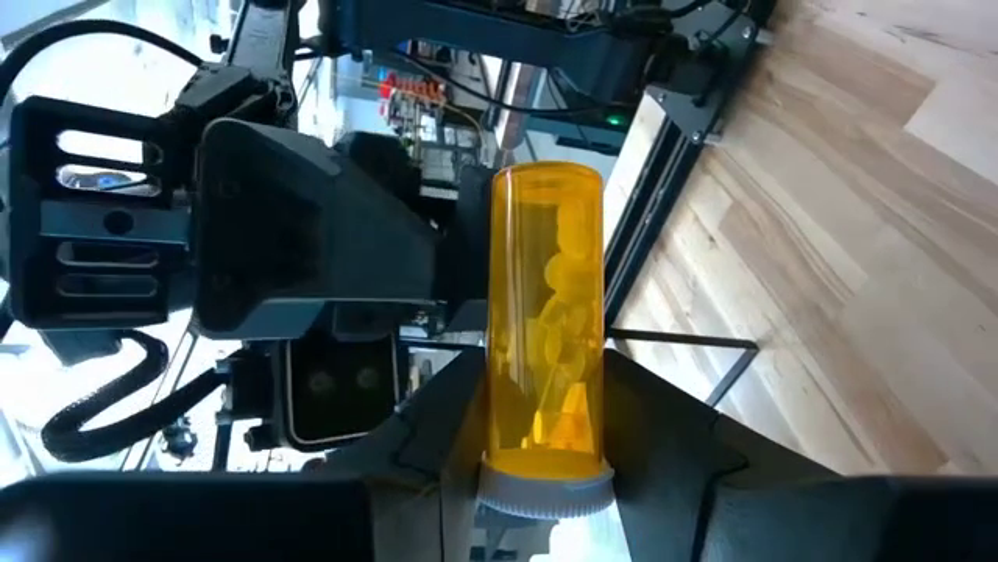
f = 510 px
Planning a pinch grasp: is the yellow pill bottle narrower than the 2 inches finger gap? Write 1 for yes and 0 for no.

1

